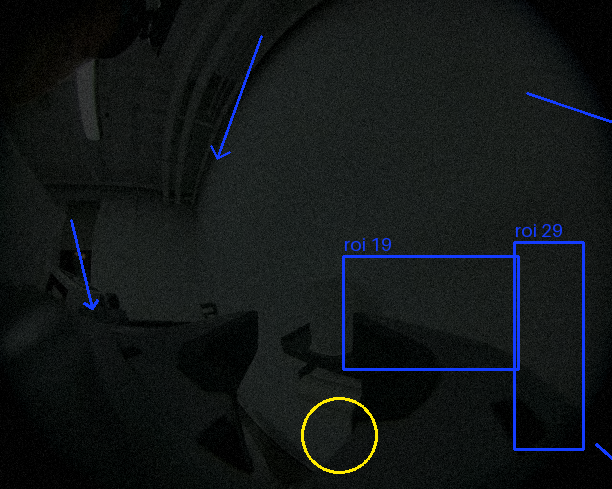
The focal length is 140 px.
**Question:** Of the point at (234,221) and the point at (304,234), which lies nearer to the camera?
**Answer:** point at (304,234)

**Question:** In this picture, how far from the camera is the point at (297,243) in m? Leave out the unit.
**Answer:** 0.334

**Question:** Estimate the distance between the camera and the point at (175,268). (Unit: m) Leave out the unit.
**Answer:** 1.688

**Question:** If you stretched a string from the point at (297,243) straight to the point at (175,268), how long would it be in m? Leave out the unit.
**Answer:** 2.363

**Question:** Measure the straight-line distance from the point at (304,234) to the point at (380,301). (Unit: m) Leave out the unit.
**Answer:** 0.200

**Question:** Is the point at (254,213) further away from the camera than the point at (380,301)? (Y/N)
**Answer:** Y

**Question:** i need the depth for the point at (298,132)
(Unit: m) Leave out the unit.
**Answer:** 0.347

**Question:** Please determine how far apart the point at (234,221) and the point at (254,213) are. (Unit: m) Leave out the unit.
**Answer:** 0.210

